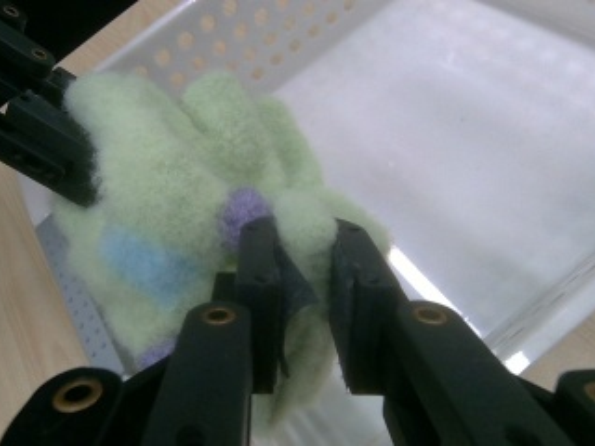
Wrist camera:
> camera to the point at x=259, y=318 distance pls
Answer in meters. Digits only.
0.07
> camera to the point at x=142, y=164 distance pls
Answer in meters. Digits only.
0.09
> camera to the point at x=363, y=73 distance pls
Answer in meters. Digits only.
0.26
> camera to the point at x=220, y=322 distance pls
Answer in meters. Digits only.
0.07
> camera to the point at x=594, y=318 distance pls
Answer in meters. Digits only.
0.18
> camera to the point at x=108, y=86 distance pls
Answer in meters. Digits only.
0.10
